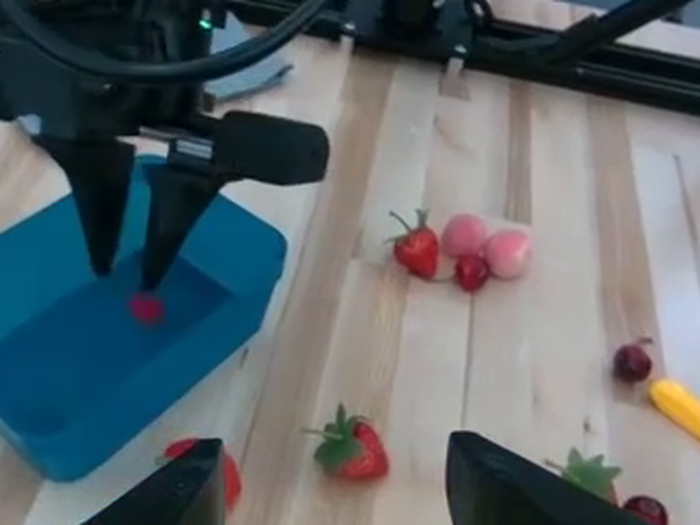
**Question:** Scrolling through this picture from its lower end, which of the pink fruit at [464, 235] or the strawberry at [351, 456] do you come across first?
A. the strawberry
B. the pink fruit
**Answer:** A

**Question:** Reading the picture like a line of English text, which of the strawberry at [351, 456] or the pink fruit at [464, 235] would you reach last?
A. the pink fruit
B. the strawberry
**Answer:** A

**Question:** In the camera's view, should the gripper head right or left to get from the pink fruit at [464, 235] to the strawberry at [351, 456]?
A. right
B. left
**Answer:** B

